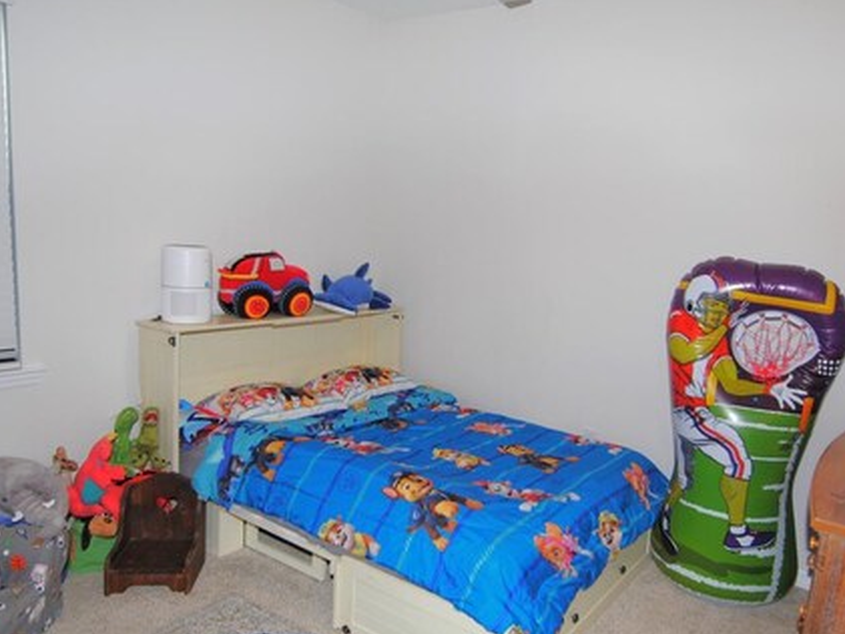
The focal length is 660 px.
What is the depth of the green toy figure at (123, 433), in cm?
285.2
